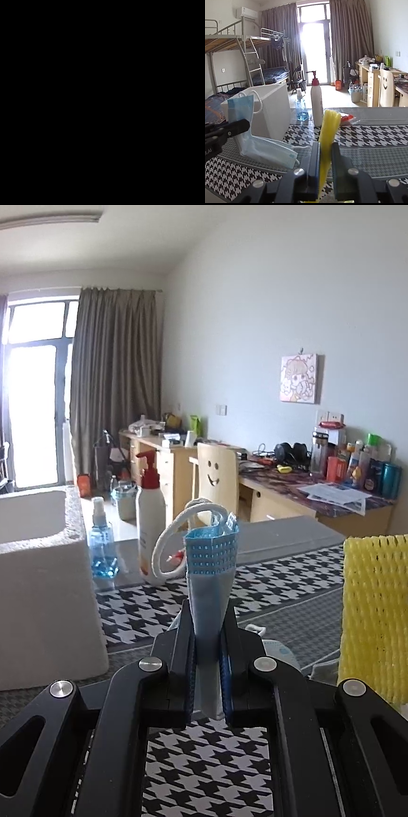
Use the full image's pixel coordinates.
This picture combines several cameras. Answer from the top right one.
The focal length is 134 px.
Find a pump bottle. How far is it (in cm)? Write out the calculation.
Position in the image: (317, 102)
Edges: (314, 76), (319, 127)
Size in pixels = √((319 - 314)² + (127 - 76)²) = 51 px
Physical size ≈ 18.2 cm
Depth = focal length × physical size / size in pixels = 134 × 18.2 / 51 = 47.8 cm
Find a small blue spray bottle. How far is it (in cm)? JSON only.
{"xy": [301, 110], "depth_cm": 53.2}
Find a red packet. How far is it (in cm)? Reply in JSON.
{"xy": [347, 118], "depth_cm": 48.8}
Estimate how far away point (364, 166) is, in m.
0.299
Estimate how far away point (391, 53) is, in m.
2.227
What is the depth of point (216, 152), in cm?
10.3
